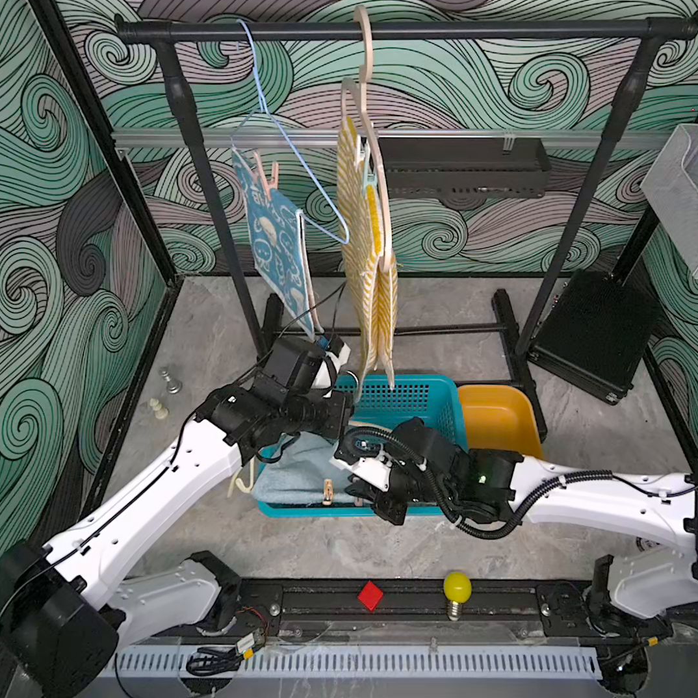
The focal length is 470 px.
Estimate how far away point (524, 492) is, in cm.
52.7
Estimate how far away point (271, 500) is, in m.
0.754
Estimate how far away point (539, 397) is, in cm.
99.8
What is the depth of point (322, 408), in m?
0.663
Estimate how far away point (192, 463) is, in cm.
47.9
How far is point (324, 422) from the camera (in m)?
0.670
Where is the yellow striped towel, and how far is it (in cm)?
(375, 294), 64.1 cm
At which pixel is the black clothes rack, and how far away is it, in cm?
(526, 334), 97.6 cm
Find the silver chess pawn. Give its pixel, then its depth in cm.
(174, 387), 100.4 cm
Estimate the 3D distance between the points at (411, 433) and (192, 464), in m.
0.258
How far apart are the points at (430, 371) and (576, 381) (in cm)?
30.8
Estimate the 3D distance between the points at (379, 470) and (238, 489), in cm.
26.4
